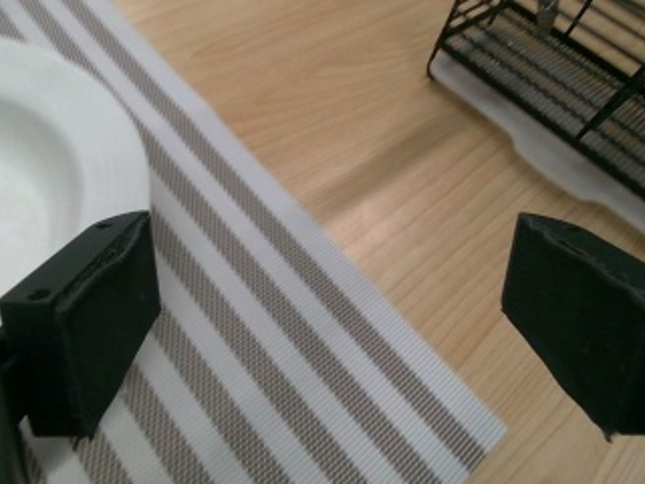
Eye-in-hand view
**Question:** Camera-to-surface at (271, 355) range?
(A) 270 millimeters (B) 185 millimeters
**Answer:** B

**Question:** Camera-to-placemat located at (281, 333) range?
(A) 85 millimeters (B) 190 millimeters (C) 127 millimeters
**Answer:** B

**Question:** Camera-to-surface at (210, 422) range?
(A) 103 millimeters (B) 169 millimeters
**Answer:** B

